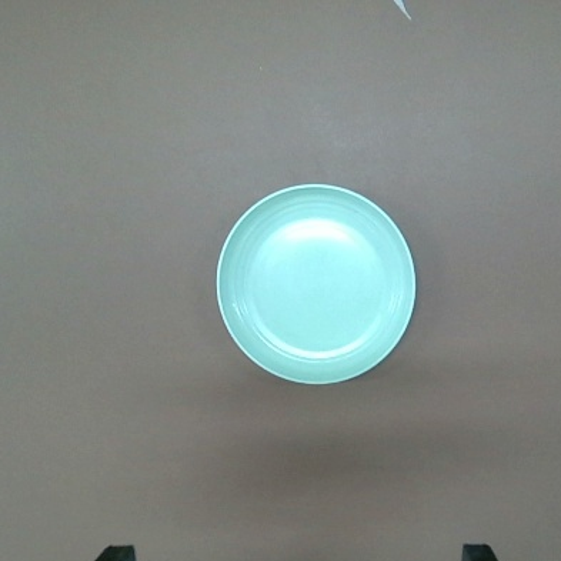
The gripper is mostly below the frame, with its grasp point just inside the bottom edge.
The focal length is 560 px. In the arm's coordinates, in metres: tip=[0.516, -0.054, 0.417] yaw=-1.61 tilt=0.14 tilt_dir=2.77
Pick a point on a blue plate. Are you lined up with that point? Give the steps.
Blue plate: pixel (317, 284)
Where the gripper would land: (343, 321)
Error right in the picture ≈ -0.027 m
Error up in the picture ≈ 0.038 m
Picture right, in the arm's axes = (cos(yaw), sin(yaw)) = (cos(-1.61), sin(-1.61)) = (-0.039, -0.999)
Picture up, in the arm's axes = (-sin(yaw), cos(yaw)) = (0.999, -0.039)
Move = error right × picture right + error up × picture up = -0.027 × (-0.039, -0.999) + 0.038 × (0.999, -0.039) = (0.039, 0.025) m
Goal = tip + move = (0.516, -0.054) + (0.039, 0.025) = (0.555, -0.029) m
Length of the move = √(0.039² + 0.025²) = 0.046 m
Lined up (within 0.02 m)? 0.046 ≥ 0.02, so no
